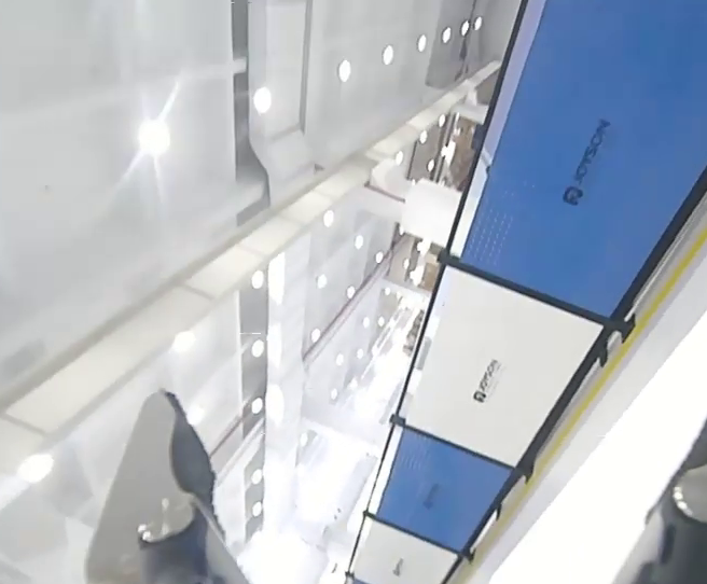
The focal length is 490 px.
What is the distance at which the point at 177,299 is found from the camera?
4083 millimetres

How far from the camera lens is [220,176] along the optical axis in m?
4.517

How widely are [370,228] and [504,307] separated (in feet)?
10.448

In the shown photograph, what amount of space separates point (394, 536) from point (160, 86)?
3.702 m

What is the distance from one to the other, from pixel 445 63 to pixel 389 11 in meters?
1.001

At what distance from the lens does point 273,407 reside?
545.5 cm

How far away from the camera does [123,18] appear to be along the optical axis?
3545 mm

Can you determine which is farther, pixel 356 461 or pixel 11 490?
pixel 356 461

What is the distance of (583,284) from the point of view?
2138 mm

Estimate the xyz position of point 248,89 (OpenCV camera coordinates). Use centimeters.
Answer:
(-75.9, -159.1, 446.7)

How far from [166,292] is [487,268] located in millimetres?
2735

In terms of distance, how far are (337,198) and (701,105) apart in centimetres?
369.0

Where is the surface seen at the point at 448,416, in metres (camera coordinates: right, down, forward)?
(0.625, 0.809, 2.980)

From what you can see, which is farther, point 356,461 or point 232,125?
point 356,461

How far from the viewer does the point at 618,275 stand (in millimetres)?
2040

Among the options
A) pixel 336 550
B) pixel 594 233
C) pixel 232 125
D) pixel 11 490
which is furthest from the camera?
pixel 336 550

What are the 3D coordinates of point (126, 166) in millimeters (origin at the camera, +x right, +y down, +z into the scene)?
(-1432, -793, 3835)

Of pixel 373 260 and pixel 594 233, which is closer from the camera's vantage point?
pixel 594 233

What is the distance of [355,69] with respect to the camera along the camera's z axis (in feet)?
17.593

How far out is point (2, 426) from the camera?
10.897ft

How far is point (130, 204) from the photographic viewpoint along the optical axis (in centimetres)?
394.3

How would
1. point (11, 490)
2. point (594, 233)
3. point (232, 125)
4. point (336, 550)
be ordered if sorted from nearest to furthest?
point (594, 233), point (11, 490), point (232, 125), point (336, 550)

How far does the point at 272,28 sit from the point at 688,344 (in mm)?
4535
